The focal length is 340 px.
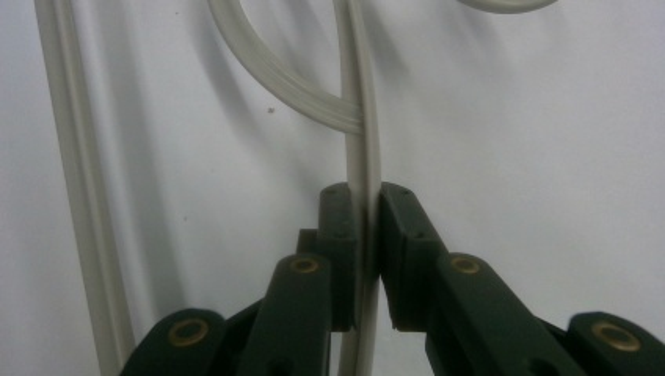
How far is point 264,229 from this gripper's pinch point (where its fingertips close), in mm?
42

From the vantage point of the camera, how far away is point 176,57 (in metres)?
0.138

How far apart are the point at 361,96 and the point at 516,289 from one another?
105 mm

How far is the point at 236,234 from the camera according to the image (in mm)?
131

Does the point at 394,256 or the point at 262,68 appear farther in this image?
the point at 262,68

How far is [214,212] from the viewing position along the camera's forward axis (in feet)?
0.431

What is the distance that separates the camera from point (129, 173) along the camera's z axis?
5.07 inches

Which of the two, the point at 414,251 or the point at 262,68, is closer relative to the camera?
the point at 414,251

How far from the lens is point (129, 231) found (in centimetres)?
12.5

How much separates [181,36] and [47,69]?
48 millimetres

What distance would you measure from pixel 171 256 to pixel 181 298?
0.63 inches

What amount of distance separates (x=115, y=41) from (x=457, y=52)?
146mm

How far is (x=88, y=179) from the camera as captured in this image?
114 millimetres

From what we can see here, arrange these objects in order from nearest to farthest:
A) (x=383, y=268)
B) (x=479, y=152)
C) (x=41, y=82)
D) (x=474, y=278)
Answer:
(x=474, y=278), (x=383, y=268), (x=41, y=82), (x=479, y=152)

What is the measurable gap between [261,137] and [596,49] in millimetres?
172

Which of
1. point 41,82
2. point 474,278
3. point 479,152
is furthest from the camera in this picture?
point 479,152

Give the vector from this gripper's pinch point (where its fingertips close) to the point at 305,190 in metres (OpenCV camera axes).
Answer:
(-0.020, -0.006, 0.025)

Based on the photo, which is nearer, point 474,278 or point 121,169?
point 474,278

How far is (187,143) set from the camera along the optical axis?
0.438 feet

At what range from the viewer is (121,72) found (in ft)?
0.438

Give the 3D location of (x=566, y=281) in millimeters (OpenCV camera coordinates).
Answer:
(103, 41, 149)

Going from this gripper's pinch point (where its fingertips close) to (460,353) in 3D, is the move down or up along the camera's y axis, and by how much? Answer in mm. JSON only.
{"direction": "down", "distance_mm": 23}

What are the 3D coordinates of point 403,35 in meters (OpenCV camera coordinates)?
(0.033, -0.070, 0.155)

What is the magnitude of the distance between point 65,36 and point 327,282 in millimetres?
129

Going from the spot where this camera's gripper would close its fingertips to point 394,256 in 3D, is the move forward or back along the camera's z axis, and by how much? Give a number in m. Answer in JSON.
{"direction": "back", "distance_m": 0.032}

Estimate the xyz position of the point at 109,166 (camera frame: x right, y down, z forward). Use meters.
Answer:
(-0.081, -0.008, 0.123)

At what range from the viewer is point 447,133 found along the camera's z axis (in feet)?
0.496
